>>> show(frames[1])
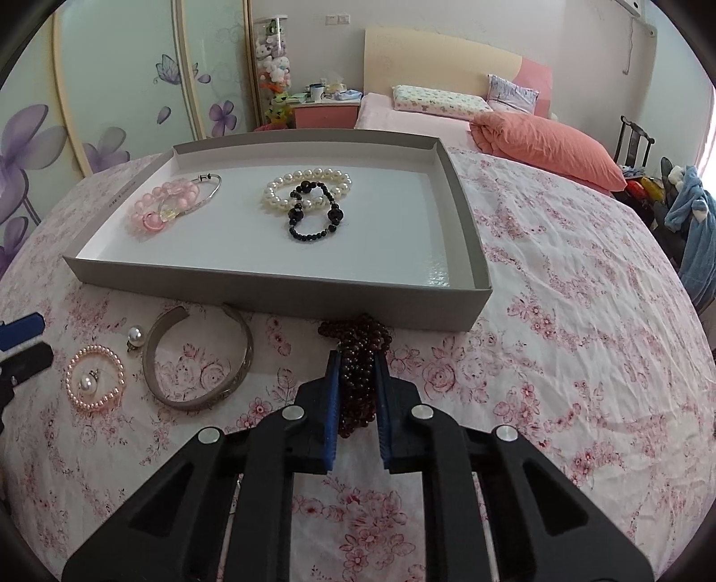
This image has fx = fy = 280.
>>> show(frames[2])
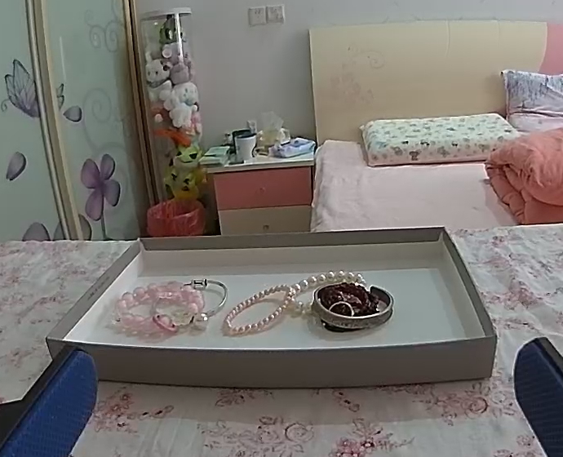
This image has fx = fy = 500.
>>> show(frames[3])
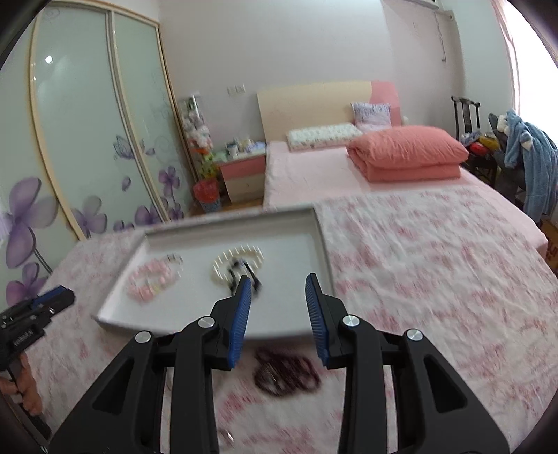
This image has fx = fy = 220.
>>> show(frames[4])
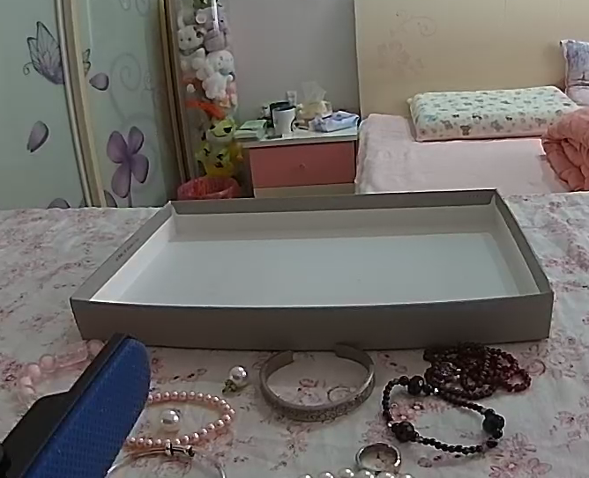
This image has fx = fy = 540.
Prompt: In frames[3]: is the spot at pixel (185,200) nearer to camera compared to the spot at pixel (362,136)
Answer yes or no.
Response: no

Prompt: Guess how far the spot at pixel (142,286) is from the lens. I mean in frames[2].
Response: It's about 0.499 m away.

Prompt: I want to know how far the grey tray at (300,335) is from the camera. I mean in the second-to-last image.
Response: The grey tray at (300,335) sits about 0.166 m away.

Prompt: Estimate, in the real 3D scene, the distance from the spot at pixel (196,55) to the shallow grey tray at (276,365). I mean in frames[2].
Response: Just about 2.302 m.

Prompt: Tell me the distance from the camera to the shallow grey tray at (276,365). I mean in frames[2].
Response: 0.325 m from the camera.

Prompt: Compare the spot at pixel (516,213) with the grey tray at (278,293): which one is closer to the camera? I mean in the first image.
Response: Pretty sure it's the grey tray at (278,293).

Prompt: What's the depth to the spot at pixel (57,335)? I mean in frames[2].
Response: The camera is 0.369 m from the spot at pixel (57,335).

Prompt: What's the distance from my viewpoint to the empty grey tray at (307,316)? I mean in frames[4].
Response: Approximately 0.333 m.

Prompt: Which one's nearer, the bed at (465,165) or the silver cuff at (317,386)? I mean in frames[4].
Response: The silver cuff is closer.

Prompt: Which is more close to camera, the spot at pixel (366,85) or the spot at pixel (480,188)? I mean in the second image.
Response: The spot at pixel (480,188) is closer to the camera.

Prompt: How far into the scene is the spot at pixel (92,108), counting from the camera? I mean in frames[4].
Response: 1.791 m, roughly.

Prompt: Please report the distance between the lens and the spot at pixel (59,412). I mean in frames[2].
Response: Approximately 0.092 m.

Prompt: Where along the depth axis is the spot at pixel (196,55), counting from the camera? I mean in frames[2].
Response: Depth: 2.380 m.

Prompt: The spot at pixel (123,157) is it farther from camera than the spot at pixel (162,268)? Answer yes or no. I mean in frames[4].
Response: yes

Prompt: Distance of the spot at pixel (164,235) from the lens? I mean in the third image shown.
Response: The camera is 0.365 m from the spot at pixel (164,235).

